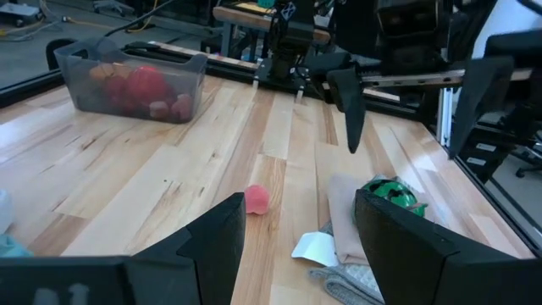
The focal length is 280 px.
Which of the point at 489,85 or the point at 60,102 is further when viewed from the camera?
the point at 60,102

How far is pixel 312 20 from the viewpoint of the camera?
0.564 metres

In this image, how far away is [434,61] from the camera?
9.34 inches

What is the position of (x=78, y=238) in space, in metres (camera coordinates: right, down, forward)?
(-0.171, 0.073, 0.237)

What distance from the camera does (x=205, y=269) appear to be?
0.206ft

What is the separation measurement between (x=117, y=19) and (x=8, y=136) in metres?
4.539

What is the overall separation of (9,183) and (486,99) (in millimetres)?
441

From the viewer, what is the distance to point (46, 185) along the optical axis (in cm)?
28.0

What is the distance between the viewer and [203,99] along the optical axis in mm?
537

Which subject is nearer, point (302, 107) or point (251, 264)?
point (251, 264)

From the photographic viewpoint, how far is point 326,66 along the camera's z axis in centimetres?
27.0

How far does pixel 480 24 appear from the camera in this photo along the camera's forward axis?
55.6 cm

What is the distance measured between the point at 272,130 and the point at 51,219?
0.325 metres

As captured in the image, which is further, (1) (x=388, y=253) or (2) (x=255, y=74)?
(2) (x=255, y=74)

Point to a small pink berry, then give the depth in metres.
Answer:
(257, 201), 0.295 metres

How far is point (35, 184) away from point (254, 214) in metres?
0.226

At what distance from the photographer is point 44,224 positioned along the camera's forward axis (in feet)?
0.795

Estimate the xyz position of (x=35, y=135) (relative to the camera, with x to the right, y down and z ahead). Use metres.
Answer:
(-0.302, -0.025, 0.343)
